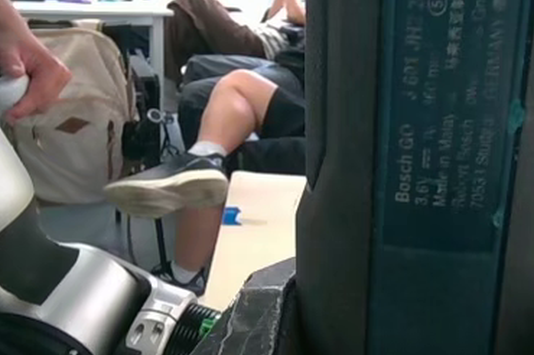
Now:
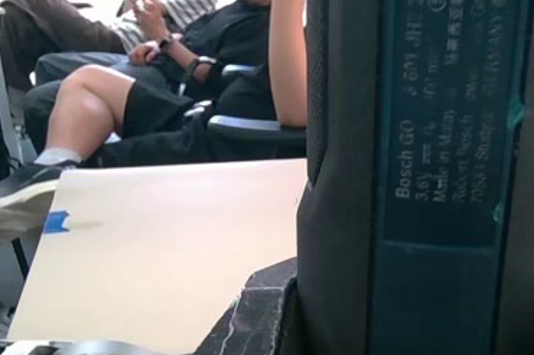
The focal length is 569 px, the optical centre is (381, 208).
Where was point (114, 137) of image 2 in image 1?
[254, 136]
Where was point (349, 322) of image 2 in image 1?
on the gripper
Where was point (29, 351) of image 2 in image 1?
hidden
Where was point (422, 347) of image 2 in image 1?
on the gripper
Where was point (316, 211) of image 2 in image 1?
on the gripper
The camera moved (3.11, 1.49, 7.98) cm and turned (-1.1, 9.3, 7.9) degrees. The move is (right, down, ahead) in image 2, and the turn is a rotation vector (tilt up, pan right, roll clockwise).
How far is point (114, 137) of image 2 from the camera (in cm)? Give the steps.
In image 1: (254, 136)
Lens distortion: small
With the camera's turn undone = (254, 136) rotated by (1.1, -9.3, -7.9) degrees = (142, 147)
Shift in x = 142 - 114 = 28 px
Pixels from centre = 142 - 381 = -239 px
Depth = (focal length * move right - pixels from centre * move ahead) / shift = (569 * 3.11 - (-239) * 7.98) / 28 = (1769.59 - (-1907.22)) / 28 = 3676.81 / 28 = 131.3 cm
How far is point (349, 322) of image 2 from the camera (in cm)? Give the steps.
In image 1: it moves with the camera, so can't triangulate
Depth ≈ 6.9 cm
